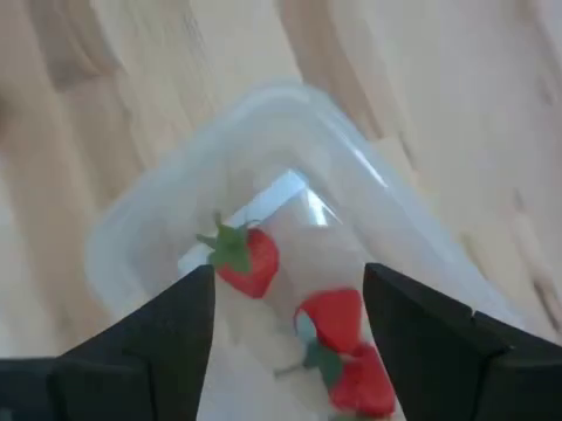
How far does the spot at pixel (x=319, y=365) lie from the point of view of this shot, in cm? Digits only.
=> 19.4
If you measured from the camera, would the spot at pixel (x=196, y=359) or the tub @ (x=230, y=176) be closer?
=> spot at pixel (x=196, y=359)
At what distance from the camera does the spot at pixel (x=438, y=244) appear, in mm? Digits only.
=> 211
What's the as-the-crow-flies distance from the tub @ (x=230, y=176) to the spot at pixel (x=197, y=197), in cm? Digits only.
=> 2.1
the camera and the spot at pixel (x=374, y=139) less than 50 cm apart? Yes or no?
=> Yes.
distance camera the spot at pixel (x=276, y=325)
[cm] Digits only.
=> 20.5
